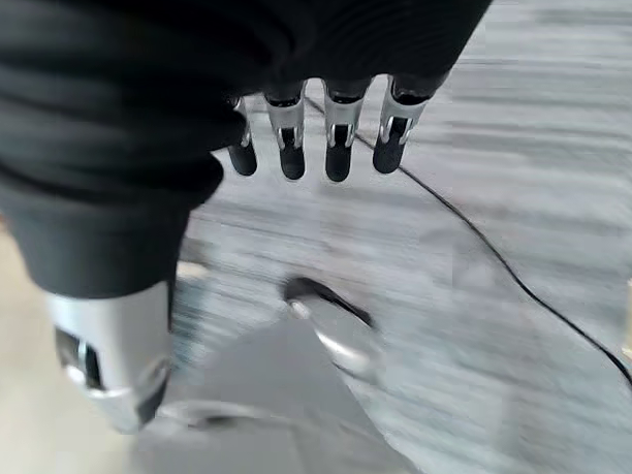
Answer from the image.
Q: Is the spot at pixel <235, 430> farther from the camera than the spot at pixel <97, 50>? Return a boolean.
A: true
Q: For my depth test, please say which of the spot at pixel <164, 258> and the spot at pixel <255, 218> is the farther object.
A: spot at pixel <255, 218>
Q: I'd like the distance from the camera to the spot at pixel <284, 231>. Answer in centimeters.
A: 58.8
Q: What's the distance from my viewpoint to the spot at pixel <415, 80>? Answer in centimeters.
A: 9.5
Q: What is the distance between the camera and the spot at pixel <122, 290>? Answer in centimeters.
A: 6.3
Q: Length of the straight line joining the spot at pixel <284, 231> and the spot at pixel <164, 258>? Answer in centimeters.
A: 52.0
